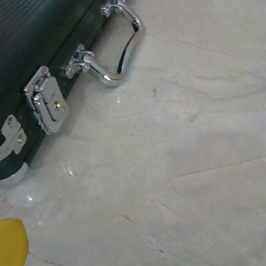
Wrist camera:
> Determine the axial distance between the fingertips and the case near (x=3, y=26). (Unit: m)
~0.129 m
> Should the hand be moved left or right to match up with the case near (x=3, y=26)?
left
